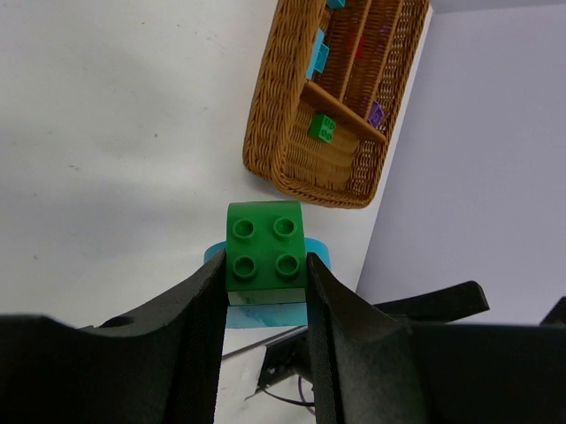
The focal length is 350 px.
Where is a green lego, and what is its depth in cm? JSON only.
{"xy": [263, 238], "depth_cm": 14.1}
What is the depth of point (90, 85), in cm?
26.8
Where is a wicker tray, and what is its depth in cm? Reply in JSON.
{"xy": [292, 168], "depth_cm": 48.6}
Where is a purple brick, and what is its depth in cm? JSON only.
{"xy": [376, 113], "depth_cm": 56.0}
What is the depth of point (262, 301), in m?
0.14
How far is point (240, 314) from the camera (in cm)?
15.4
